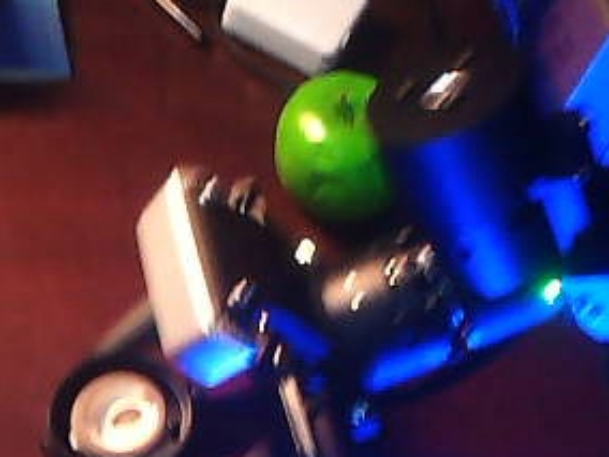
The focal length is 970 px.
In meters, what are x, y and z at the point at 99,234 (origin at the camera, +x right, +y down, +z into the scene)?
(-0.111, 0.004, 0.524)

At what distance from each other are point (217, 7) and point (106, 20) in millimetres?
79

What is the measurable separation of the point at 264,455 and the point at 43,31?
0.343m

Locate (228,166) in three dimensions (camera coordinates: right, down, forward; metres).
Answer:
(-0.045, -0.037, 0.578)

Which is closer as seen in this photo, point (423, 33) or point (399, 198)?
point (399, 198)

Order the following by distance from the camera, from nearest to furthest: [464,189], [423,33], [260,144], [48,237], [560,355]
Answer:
[464,189] < [48,237] < [560,355] < [260,144] < [423,33]

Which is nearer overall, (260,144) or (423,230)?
(423,230)

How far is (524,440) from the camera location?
0.510m

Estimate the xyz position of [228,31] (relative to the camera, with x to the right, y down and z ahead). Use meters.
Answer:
(-0.050, -0.130, 0.647)

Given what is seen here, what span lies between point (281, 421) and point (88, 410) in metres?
0.094

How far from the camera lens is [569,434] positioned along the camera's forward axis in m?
0.521

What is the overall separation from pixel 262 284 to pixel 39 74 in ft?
0.973

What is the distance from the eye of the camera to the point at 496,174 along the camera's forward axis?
33.6 cm

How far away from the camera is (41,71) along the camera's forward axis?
0.580 metres

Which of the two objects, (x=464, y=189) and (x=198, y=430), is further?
(x=198, y=430)

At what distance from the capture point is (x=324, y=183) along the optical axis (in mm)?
529

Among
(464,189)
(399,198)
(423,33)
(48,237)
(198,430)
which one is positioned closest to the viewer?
(464,189)

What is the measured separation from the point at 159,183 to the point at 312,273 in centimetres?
18.0

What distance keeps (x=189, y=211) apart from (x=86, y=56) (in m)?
0.296

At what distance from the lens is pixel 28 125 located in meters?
0.557

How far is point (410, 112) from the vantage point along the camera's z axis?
1.146ft

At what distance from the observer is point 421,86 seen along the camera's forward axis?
14.05 inches

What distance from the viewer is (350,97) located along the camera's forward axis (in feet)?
1.763
